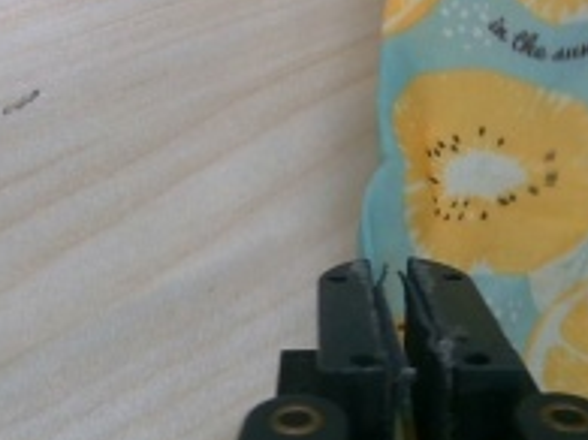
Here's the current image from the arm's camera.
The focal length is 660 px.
Query: What's the length of the vector from the surface at (31,122) to the surface at (233,91) in millimeters?
Result: 45 millimetres
Query: What's the length of the vector from the surface at (263,46) to the surface at (287,76) in millimeters?
Result: 10 millimetres
Query: What's the length of the vector from the surface at (40,203) to the surface at (483,161) in millimeters?
Result: 95 millimetres
Query: What's the range from the camera to the surface at (263,46) in millimeters?
Result: 162 millimetres
